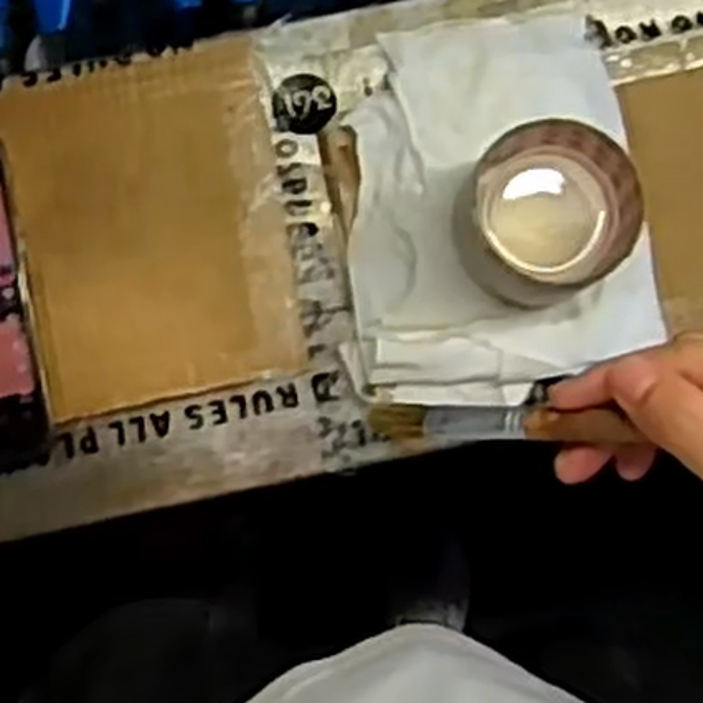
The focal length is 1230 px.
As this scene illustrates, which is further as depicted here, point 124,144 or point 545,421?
point 124,144

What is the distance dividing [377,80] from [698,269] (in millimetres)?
195

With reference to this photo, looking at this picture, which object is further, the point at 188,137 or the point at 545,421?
the point at 188,137

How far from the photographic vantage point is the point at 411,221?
0.634 meters

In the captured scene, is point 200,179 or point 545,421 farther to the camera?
point 200,179

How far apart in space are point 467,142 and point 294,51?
10.3 centimetres

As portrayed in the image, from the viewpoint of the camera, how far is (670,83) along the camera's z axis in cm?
65.0

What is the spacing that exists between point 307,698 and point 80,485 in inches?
8.12

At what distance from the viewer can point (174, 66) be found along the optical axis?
627 mm

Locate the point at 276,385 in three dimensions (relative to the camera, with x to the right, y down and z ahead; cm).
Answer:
(-3.9, 1.7, 63.1)

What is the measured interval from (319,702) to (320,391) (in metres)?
0.206

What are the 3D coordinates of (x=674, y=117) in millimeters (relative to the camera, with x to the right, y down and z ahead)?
(169, -123, 651)

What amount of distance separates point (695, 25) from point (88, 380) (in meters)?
0.371

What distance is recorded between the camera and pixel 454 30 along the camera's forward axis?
651mm

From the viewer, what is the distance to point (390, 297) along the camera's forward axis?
62.8 cm

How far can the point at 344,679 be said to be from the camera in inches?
18.49

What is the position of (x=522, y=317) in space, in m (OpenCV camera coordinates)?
(0.087, -0.017, 0.633)

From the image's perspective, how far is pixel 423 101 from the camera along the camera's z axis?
0.638m

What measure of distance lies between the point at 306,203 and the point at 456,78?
0.102 m

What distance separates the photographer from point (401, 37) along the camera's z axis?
2.123ft

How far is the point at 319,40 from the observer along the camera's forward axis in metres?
0.644
